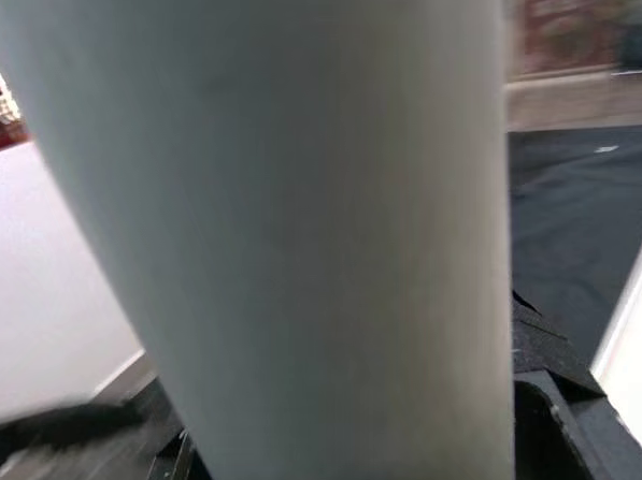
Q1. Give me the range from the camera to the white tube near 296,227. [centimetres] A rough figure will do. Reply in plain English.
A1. Its depth is about 5 centimetres.

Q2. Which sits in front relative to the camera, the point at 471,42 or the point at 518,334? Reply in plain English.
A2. The point at 471,42.

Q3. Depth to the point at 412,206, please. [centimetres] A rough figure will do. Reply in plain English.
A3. Around 5 centimetres.

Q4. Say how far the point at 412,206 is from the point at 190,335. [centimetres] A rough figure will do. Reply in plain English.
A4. About 3 centimetres apart.

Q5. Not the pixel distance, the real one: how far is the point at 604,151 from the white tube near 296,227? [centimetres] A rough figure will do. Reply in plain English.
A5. I get 97 centimetres.

